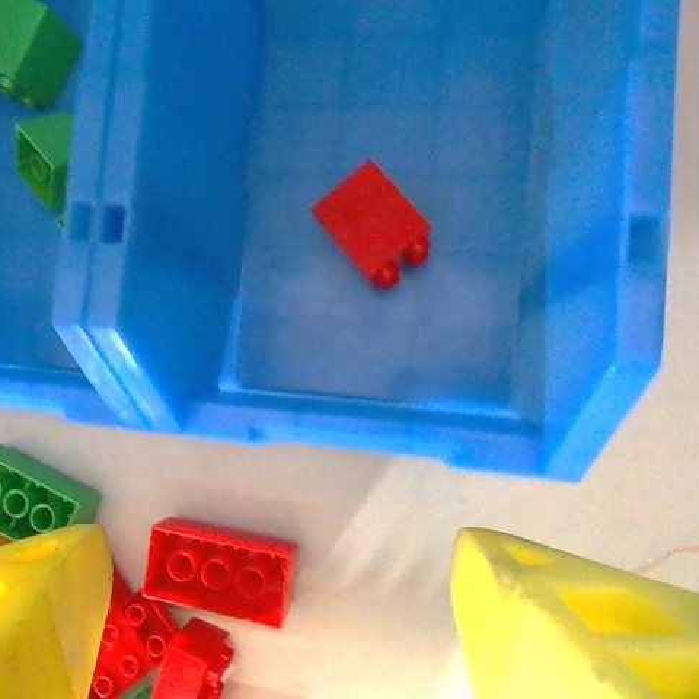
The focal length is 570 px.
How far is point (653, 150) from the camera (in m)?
0.140
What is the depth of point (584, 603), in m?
0.071
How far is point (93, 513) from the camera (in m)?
0.281
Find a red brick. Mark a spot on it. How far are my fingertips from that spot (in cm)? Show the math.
Where the fingertips would meet: pixel (282, 554), depth ~ 9.4 cm
Red brick: pixel (222, 571), depth ~ 24.7 cm
Ahead = object depth - fingertip depth = 24.7 - 9.4 = 15.3 cm
Right of the fingertips ~ -2.4 cm
Down from the fingertips ~ 6.3 cm
Distance = sqrt(ahead**2 + right**2 + down**2) = sqrt(15.3**2 + (-2.4)**2 + 6.3**2) = 16.7 cm
